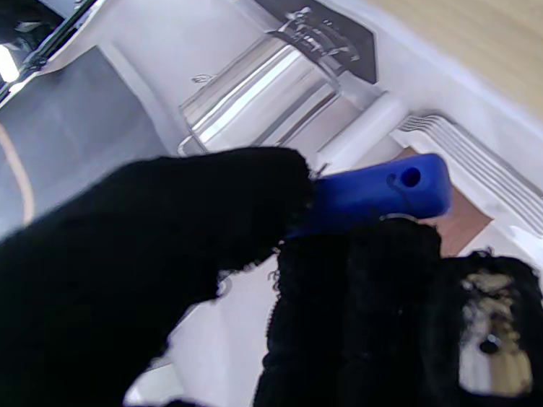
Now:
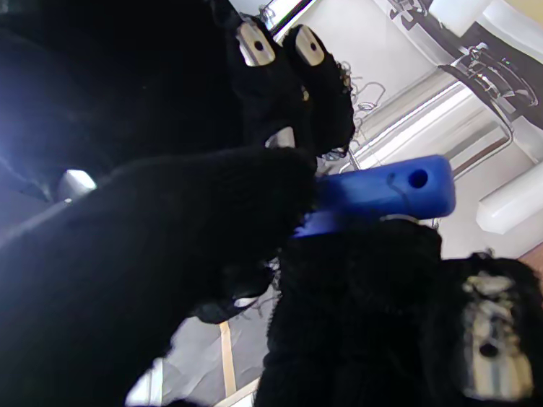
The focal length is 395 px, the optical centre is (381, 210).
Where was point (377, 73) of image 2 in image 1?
[208, 44]
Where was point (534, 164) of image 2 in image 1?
[361, 111]
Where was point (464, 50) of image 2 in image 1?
[290, 16]
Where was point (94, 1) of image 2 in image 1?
out of view
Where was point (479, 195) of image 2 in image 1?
[317, 147]
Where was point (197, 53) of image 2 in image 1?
out of view
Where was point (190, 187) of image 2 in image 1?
on the gripper
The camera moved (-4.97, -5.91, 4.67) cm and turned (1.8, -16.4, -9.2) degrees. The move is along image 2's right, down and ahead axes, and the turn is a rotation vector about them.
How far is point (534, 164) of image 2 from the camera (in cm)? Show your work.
Match in image 1: (361, 111)
Lens distortion: small
With the camera's turn undone = (361, 111) rotated by (-1.8, 16.4, 9.2) degrees = (491, 128)
Disparity in x = 491 - 534 = -43 px
Pixels from centre = 491 - 381 = 110 px
Depth = (focal length * move right - pixels from centre * move ahead) / disparity = (395 * (-4.97) - 110 * 4.67) / (-43) = (-1963.15 - 513.7) / (-43) = -2476.85 / (-43) = 57.6 cm
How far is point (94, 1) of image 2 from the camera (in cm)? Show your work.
Match in image 1: out of view, so can't triangulate
Estimated depth ~ 12.6 cm
